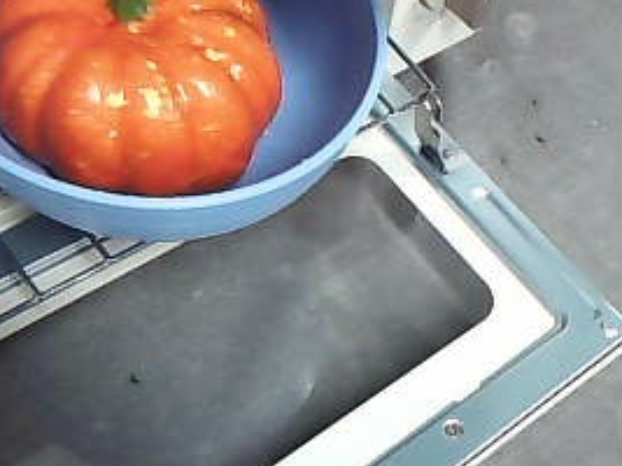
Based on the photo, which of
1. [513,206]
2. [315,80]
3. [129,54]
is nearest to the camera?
[129,54]

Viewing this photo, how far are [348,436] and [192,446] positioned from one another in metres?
0.064

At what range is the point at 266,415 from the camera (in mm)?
400

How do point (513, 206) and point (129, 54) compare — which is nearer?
point (129, 54)

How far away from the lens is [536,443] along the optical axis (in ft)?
1.323

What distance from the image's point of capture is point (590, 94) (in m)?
0.509

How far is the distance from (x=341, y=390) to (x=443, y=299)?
0.061 m

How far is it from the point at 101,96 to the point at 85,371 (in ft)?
0.449

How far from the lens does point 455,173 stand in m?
0.445

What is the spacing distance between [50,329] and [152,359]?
0.127ft

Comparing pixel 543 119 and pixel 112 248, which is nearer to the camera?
pixel 112 248

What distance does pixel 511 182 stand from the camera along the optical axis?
47.4 centimetres

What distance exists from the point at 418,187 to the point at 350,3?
113mm

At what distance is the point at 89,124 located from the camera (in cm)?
30.5

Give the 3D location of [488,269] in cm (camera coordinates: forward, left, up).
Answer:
(41.0, -6.9, -1.4)

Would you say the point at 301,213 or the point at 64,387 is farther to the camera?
the point at 301,213

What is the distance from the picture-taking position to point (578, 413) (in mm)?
412

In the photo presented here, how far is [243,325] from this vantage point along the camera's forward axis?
16.59 inches

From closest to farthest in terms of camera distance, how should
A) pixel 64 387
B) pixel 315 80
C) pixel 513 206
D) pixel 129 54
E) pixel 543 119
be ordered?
pixel 129 54 < pixel 315 80 < pixel 64 387 < pixel 513 206 < pixel 543 119

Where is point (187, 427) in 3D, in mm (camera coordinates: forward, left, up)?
(396, 45, -71)

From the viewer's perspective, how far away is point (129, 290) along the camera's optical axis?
16.77 inches

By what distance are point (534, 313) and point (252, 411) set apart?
11.2cm

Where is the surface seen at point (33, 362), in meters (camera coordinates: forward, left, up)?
(0.406, 0.099, -0.048)
